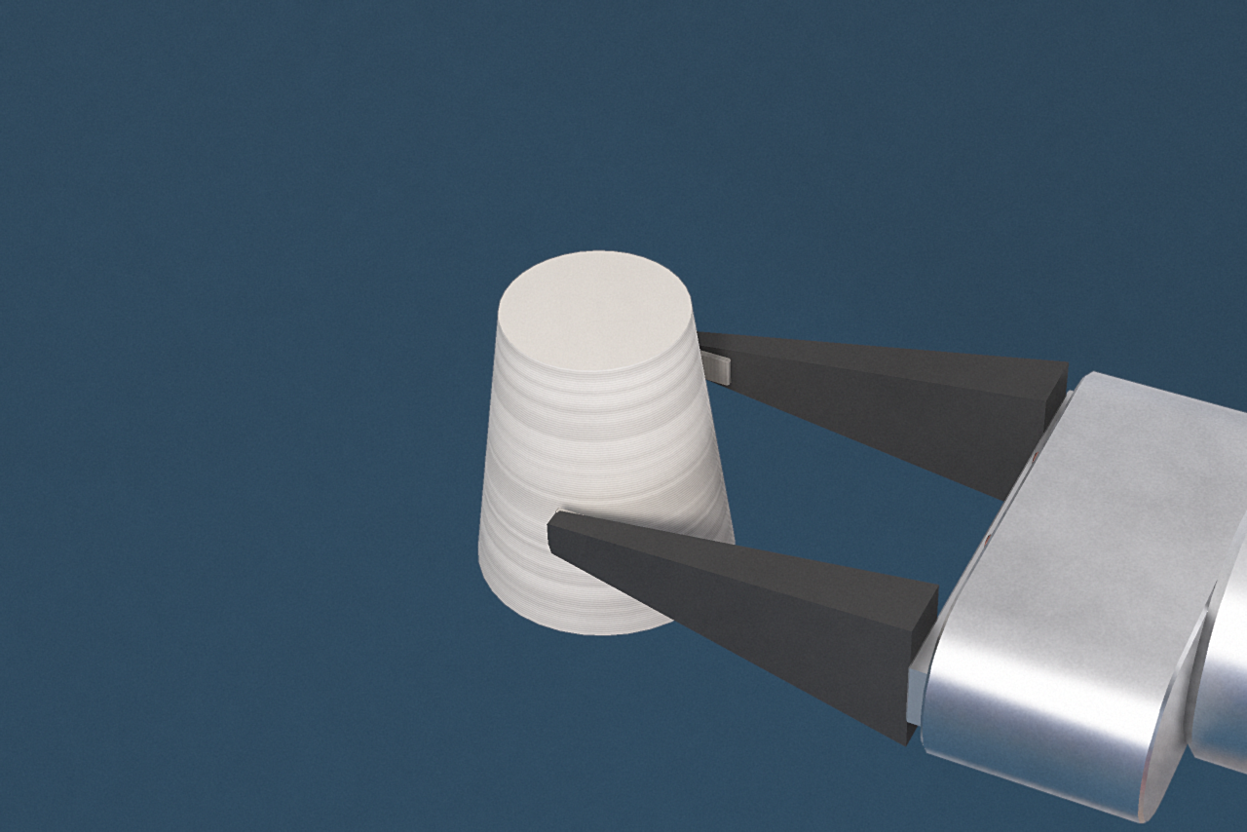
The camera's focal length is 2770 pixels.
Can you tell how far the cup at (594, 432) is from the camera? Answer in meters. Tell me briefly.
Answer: The cup at (594, 432) lies at roughly 0.71 m from the camera.
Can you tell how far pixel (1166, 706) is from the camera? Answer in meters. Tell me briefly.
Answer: Pixel (1166, 706) lies at roughly 0.64 m from the camera.
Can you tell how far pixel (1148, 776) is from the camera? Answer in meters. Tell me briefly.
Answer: Pixel (1148, 776) lies at roughly 0.64 m from the camera.
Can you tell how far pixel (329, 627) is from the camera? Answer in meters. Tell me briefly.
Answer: Pixel (329, 627) lies at roughly 2.38 m from the camera.
